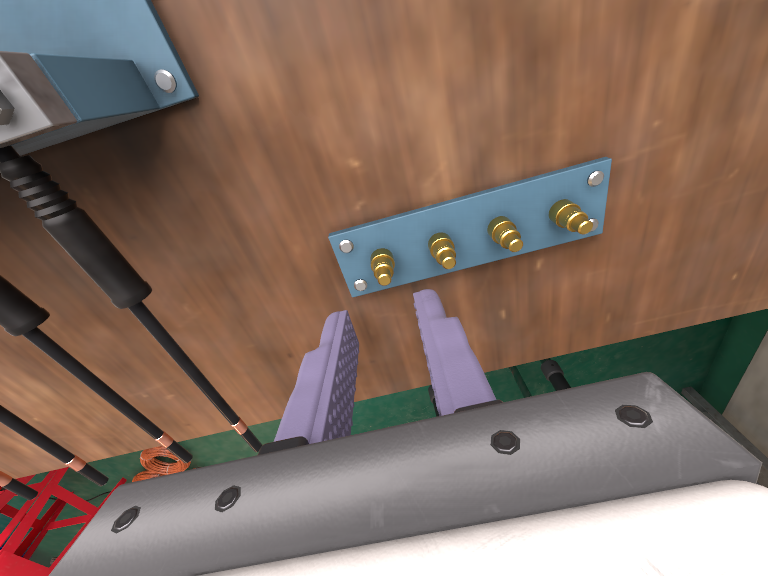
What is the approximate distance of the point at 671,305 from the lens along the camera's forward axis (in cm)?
25.5

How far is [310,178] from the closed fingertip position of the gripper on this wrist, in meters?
0.094

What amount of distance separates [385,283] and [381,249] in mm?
27

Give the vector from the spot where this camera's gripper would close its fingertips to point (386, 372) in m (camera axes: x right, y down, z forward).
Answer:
(0.002, 0.058, 0.124)

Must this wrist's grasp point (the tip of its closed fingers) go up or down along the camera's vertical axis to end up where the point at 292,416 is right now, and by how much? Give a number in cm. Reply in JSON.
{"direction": "down", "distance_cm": 2.2}

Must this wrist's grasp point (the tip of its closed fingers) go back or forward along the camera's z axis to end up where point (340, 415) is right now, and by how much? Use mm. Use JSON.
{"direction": "back", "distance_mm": 50}

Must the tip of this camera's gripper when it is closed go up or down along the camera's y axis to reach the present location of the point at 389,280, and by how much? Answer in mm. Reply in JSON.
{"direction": "up", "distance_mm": 19}

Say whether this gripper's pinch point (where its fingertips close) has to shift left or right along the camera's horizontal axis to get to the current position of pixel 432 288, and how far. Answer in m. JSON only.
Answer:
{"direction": "right", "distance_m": 0.034}

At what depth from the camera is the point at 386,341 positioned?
0.257 meters

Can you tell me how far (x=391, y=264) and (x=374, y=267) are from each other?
0.034 feet

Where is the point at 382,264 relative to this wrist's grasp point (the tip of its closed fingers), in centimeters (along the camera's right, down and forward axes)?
(-0.1, -2.8, 3.8)

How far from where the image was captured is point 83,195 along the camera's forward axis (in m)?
0.181

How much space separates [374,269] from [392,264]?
1.5cm

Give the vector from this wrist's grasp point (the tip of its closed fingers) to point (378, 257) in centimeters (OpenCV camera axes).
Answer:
(-0.4, -3.3, 4.6)

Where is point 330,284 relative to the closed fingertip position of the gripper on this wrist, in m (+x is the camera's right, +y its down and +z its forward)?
(-0.038, -0.017, 0.072)

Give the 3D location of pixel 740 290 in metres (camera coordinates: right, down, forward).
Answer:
(0.277, 0.002, 0.251)

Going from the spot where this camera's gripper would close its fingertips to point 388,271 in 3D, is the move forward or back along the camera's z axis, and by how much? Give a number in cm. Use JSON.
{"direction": "forward", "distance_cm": 3.7}

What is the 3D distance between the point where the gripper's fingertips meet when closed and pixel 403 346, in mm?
115

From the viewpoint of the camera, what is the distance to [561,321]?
0.843 feet

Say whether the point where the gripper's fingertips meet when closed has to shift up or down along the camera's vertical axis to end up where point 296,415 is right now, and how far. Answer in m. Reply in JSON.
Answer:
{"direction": "down", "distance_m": 0.022}
